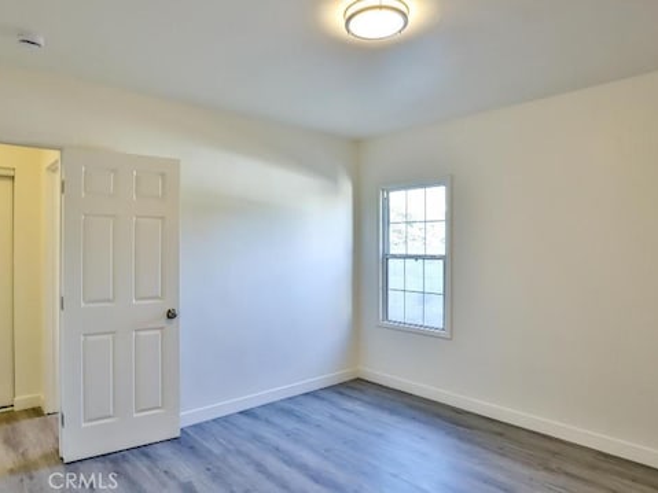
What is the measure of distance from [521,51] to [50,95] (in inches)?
118

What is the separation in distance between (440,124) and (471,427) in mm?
2605

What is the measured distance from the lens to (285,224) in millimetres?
4554

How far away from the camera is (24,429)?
369 centimetres

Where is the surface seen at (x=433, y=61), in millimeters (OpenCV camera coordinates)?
(635, -1136, 3013)

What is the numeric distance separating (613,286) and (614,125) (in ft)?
3.63

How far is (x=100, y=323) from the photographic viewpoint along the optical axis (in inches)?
127

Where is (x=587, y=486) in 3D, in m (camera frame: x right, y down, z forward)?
(1.53, 1.43, 2.98)

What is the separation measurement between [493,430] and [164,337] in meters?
2.63

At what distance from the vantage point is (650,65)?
10.3 feet

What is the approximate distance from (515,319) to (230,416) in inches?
97.3

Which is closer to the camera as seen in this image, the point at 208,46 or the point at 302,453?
the point at 208,46

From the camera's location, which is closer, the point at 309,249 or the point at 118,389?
the point at 118,389

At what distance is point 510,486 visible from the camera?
296cm

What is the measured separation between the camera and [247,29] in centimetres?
253

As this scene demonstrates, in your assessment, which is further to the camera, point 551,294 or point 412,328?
point 412,328

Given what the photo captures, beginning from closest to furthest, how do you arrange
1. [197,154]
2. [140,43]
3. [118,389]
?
[140,43]
[118,389]
[197,154]

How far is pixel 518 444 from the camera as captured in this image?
3592mm

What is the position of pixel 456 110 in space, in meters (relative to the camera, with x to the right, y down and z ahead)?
(1.06, -1.13, 4.10)

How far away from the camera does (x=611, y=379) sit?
347 centimetres

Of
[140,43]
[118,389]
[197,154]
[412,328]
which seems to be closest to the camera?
[140,43]

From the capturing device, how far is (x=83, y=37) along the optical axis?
8.52ft

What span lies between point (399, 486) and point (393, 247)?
2531 millimetres
